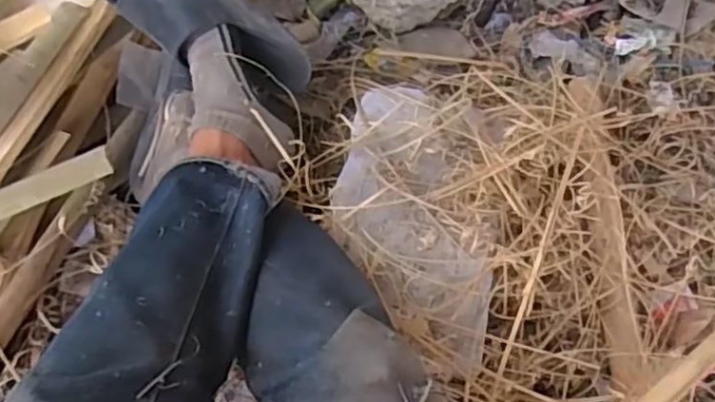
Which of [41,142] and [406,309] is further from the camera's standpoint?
[41,142]

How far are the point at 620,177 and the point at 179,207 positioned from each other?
1.768 ft

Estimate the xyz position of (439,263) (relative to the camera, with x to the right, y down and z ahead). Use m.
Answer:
(0.090, 0.069, 0.720)

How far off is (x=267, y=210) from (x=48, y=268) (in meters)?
0.28

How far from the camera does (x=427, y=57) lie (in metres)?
1.00

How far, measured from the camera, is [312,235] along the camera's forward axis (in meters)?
0.69

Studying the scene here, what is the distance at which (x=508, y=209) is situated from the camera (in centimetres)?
75.7

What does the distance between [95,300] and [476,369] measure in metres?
0.37

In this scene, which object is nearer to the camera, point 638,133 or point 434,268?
point 434,268

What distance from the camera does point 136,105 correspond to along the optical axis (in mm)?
879

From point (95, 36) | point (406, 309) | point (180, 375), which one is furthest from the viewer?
point (95, 36)

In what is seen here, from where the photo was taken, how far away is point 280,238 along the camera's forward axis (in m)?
0.69

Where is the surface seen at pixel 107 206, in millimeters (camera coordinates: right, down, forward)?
(-314, 8, 879)

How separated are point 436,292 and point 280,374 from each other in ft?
0.68

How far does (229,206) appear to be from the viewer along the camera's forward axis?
69.7 centimetres

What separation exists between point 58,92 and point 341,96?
351 mm

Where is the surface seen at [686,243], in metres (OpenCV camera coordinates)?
(0.391, 0.051, 0.760)

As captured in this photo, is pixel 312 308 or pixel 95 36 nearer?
pixel 312 308

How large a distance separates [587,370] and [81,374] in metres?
0.49

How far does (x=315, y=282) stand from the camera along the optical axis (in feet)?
2.03

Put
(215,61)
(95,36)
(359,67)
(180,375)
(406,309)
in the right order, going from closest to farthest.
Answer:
(180,375) → (406,309) → (215,61) → (95,36) → (359,67)

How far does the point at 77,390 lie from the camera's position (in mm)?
510

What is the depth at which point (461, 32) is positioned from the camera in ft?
3.36
